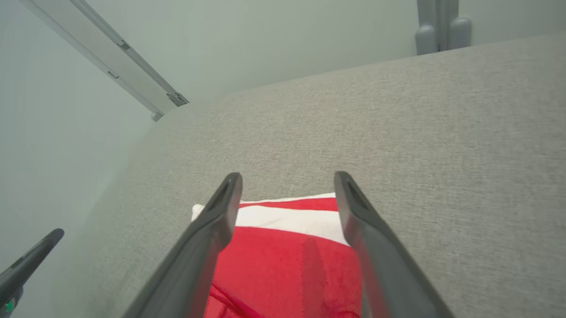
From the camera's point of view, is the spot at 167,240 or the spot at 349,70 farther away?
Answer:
the spot at 349,70
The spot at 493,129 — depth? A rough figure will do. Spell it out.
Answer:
seven inches
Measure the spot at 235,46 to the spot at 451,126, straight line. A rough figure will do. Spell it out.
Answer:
twenty-five inches
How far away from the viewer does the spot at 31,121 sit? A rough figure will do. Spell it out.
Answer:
twenty-five inches
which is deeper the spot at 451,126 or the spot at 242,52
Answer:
the spot at 242,52
